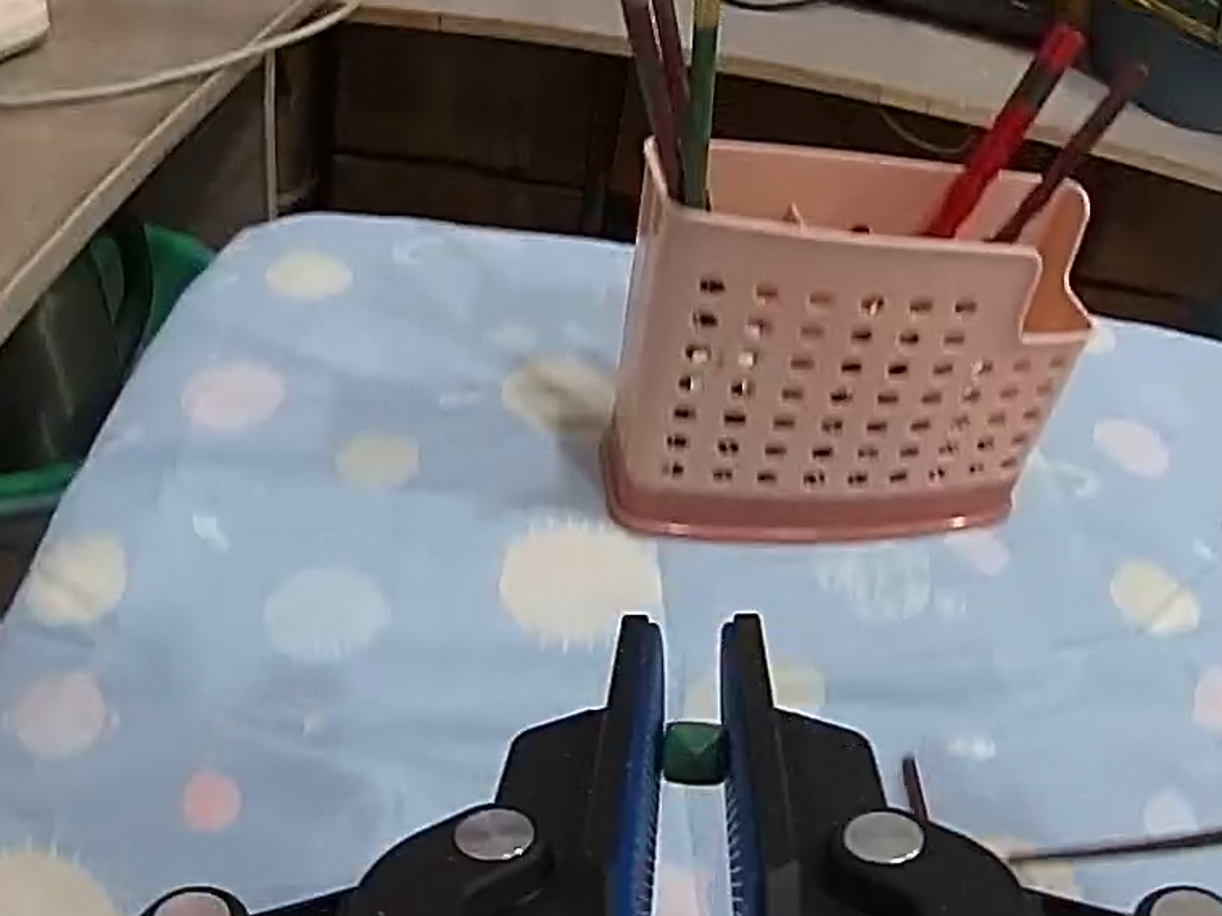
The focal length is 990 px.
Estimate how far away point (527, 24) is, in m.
0.741
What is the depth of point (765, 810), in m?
0.079
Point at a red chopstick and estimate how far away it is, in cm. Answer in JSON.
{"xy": [1058, 49], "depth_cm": 36.1}
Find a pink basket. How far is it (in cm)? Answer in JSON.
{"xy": [809, 382], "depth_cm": 36.0}
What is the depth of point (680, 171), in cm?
30.8
